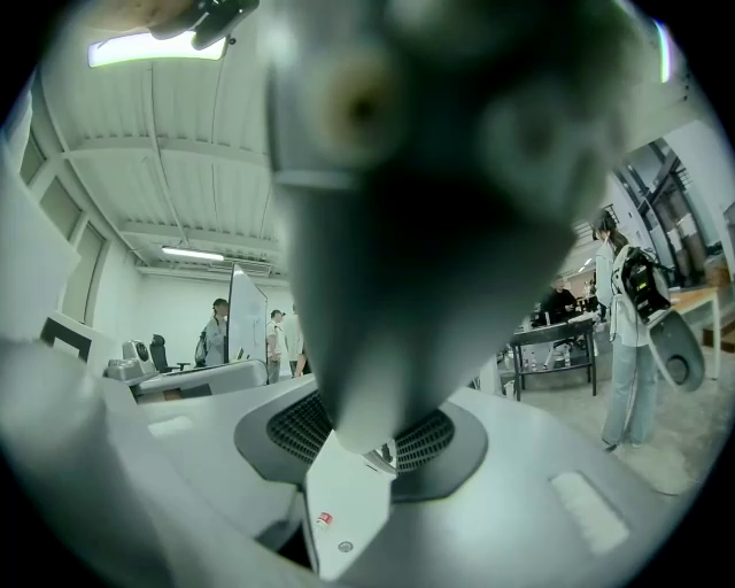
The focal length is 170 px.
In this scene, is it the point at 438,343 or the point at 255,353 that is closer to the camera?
the point at 438,343

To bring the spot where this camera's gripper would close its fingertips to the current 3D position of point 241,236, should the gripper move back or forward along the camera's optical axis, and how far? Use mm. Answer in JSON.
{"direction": "forward", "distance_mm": 2438}

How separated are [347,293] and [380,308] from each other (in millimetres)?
12

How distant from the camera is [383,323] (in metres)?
0.055

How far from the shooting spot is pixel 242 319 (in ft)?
4.172

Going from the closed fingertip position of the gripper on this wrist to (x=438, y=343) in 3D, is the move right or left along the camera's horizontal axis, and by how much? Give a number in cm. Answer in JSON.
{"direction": "right", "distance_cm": 3.1}

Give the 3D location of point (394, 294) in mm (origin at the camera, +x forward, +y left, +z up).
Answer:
(53, -9, -2)

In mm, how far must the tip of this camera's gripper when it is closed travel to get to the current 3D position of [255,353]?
1923

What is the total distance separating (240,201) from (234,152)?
0.827 metres

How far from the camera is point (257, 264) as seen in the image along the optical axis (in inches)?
128.91

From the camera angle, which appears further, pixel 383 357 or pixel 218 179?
pixel 218 179

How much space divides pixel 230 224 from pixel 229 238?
30.8 centimetres

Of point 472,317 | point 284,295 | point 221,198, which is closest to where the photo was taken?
point 472,317

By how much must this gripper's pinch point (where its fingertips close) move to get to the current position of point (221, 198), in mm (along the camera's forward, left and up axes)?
(1603, 1891, 1230)

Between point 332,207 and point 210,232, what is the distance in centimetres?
349.7

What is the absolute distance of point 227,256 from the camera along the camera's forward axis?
9.922ft

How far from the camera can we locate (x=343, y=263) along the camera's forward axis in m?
0.053

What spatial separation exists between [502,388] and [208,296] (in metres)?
5.687

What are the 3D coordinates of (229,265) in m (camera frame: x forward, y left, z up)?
(3.059, 2.881, 0.469)

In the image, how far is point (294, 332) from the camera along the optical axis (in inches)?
106.77

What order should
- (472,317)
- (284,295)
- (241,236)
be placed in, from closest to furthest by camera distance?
(472,317) < (241,236) < (284,295)

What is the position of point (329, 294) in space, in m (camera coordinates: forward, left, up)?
(0.056, 0.012, -0.002)

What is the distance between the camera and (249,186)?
5.526 ft

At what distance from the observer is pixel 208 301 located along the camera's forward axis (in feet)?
9.965

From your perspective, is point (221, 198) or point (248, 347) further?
point (221, 198)

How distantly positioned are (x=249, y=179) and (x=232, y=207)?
2.005 ft

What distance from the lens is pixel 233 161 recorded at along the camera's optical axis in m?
1.159
